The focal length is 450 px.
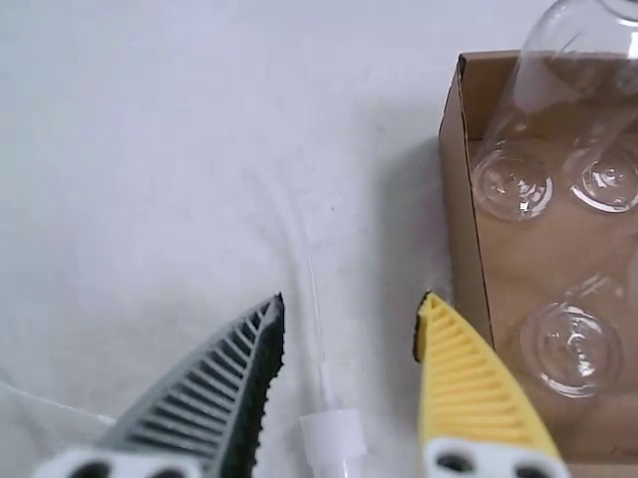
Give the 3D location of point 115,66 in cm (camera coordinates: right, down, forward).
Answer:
(-12.8, -11.1, 28.5)

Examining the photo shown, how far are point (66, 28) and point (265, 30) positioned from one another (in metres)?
0.139

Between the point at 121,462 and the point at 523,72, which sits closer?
the point at 121,462

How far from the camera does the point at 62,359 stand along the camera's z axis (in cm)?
19.9

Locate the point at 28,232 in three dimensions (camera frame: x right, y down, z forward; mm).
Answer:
(-149, -5, 232)

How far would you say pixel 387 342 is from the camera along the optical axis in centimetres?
19.2

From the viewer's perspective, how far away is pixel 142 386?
0.191m

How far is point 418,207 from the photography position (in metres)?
0.221

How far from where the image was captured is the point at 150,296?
0.210 meters

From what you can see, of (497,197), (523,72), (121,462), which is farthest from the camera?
(497,197)

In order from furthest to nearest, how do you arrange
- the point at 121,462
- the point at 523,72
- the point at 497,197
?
the point at 497,197, the point at 523,72, the point at 121,462

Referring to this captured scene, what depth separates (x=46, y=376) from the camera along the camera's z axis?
19.6 cm

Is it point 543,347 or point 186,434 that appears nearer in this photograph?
point 186,434

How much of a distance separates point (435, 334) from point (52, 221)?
0.209 m

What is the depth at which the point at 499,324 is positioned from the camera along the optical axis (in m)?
0.191

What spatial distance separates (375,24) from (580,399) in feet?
0.773

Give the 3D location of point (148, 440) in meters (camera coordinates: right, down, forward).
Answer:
(-0.030, 0.035, 0.080)

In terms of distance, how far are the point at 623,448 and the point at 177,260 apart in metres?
0.201

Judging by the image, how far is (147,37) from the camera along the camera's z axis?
0.296 m

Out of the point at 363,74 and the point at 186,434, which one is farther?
the point at 363,74

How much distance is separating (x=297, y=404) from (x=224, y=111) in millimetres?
168

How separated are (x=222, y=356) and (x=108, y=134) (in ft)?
0.671

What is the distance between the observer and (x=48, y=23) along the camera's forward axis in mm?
311
